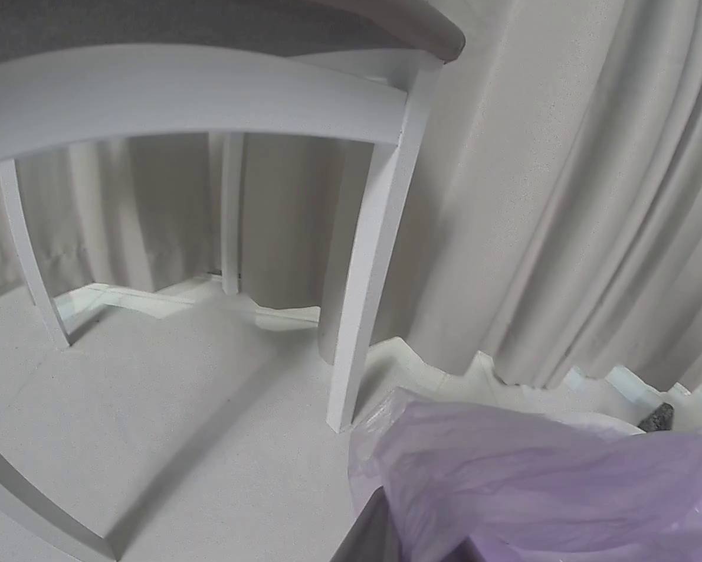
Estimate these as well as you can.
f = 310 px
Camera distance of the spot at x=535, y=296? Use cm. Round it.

44 centimetres

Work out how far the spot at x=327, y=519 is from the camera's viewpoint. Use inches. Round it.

11 inches

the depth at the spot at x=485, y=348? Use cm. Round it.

54 centimetres

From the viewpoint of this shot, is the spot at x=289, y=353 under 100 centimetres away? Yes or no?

Yes

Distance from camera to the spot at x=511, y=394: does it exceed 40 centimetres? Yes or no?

Yes

